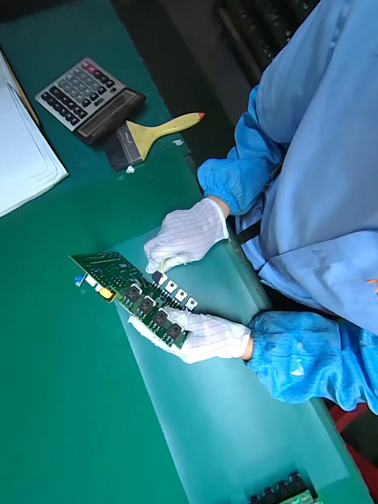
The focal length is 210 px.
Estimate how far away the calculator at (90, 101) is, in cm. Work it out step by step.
Endpoints: (63, 74), (119, 125)
Real span ≈ 15.2 cm
Apparent span = sqrt((119 - 63)^2 + (125 - 74)^2) = 76 px
Distance from the camera = focal length * real span / apparent span = 210 * 15.2 / 76 = 42.0 cm
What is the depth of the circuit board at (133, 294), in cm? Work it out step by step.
Endpoints: (69, 256), (188, 333)
Real span ≈ 21.3 cm
Apparent span = sqrt((188 - 69)^2 + (333 - 256)^2) = 142 px
Distance from the camera = focal length * real span / apparent span = 210 * 21.3 / 142 = 31.5 cm
